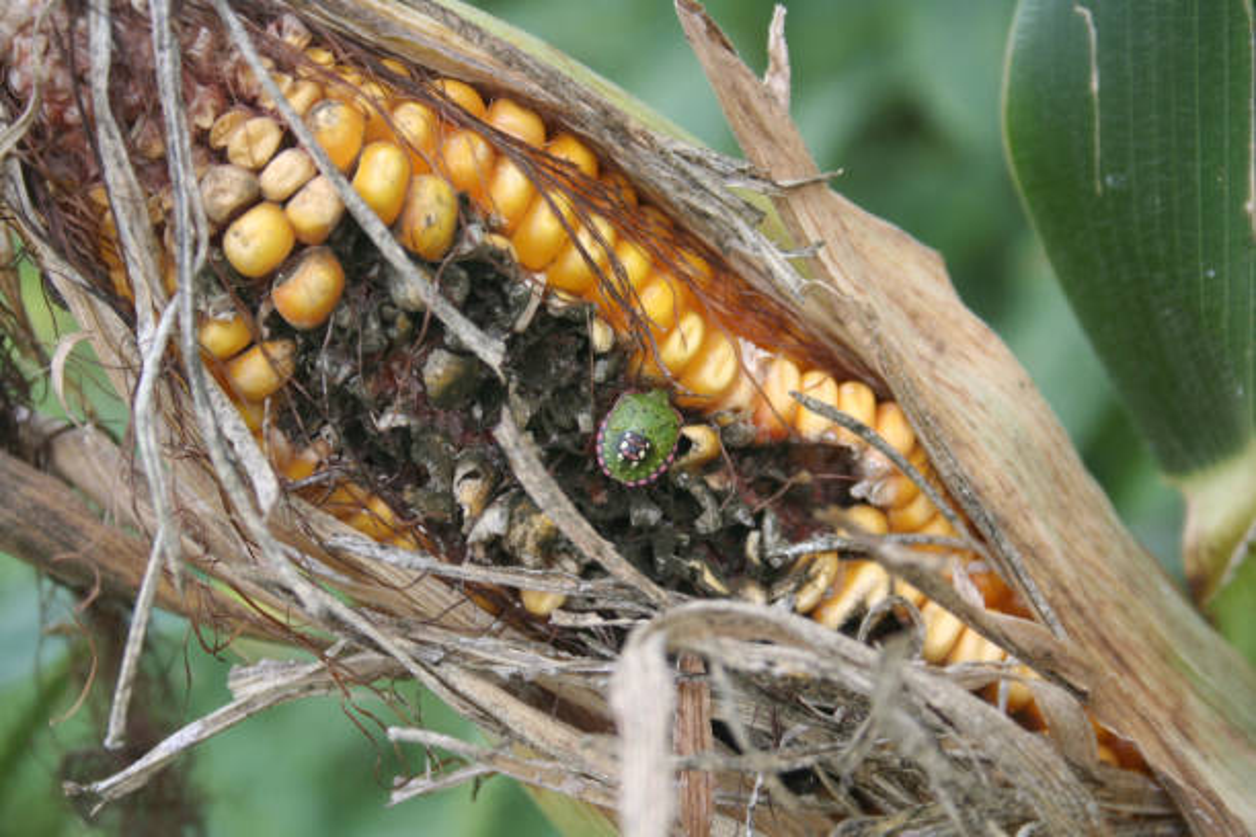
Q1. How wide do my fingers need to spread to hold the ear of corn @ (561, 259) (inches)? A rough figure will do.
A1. 2 in, roughly.

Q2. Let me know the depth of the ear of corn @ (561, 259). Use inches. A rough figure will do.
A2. 7 in or so.

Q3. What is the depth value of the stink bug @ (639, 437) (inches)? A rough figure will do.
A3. The stink bug @ (639, 437) sits about 7 in away.

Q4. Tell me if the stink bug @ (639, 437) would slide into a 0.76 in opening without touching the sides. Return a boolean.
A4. True

